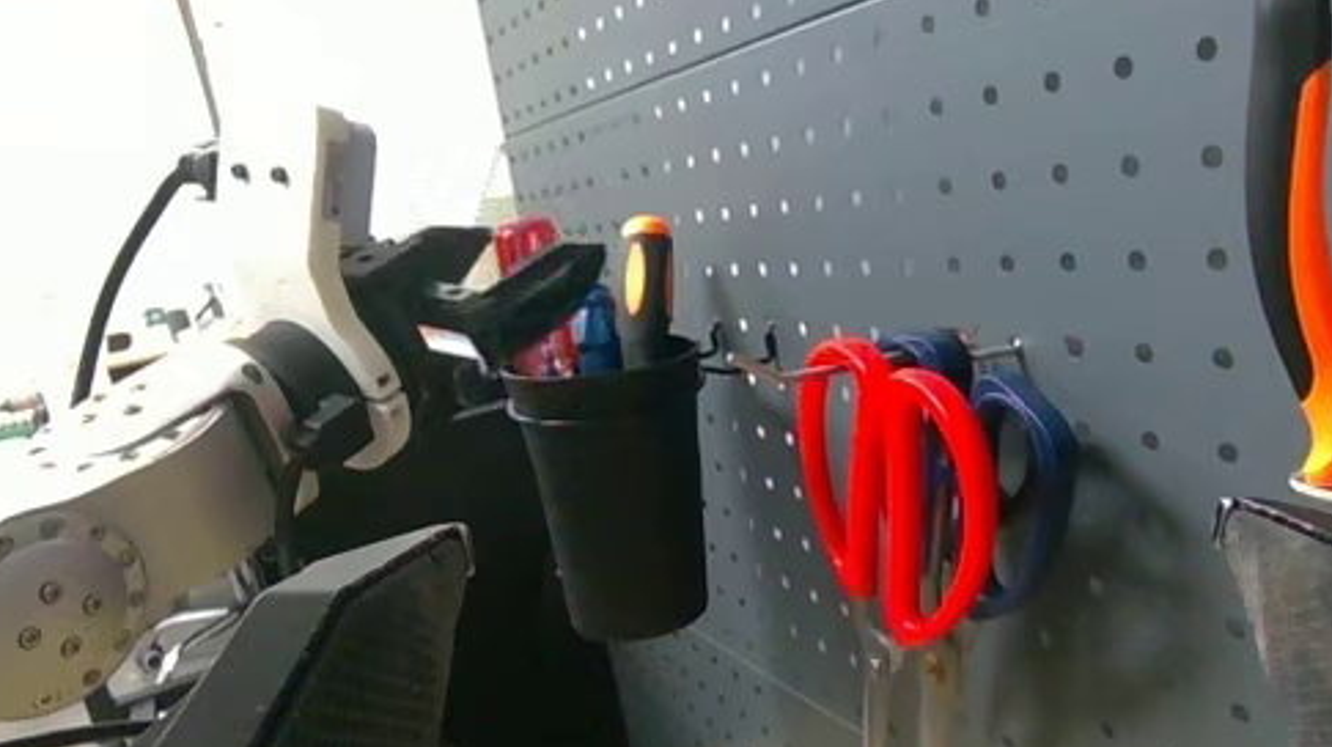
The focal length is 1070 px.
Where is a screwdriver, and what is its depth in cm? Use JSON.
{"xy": [646, 300], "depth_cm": 45.1}
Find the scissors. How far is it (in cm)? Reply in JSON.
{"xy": [1009, 399], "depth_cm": 30.9}
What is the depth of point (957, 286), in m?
0.343
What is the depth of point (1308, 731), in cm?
8.9
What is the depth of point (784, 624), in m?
0.569
